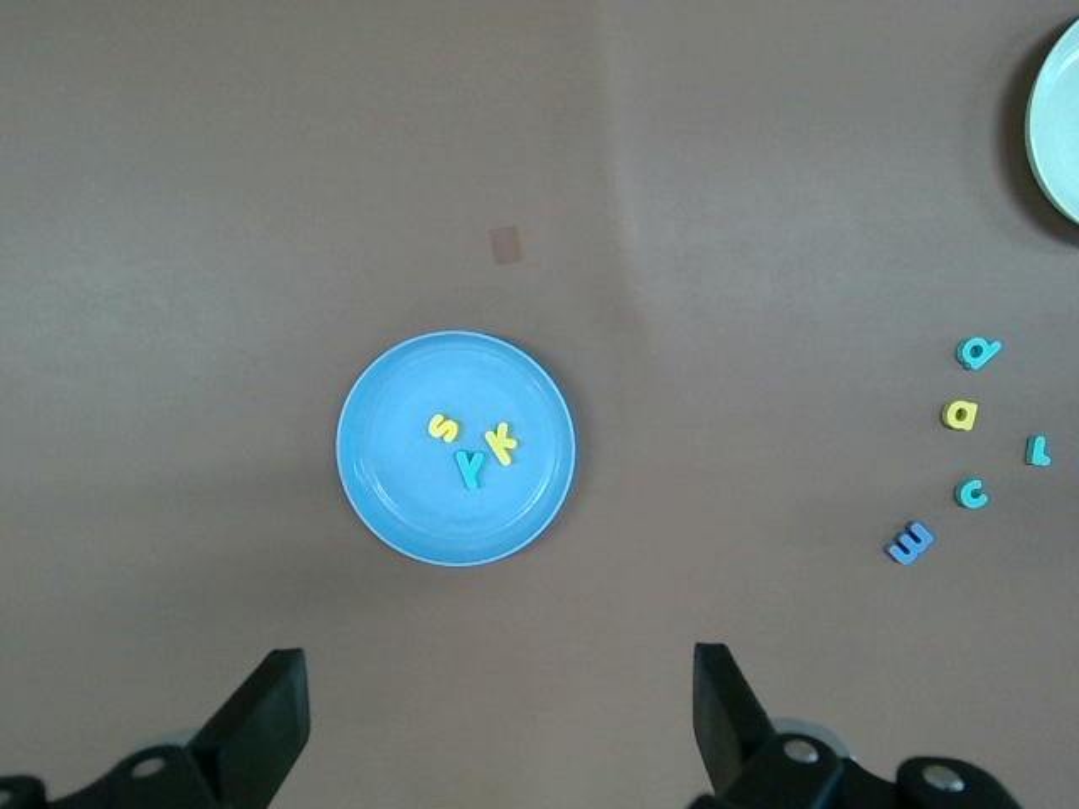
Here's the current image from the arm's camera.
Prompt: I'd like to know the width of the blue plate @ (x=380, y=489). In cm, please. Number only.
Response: 19.8

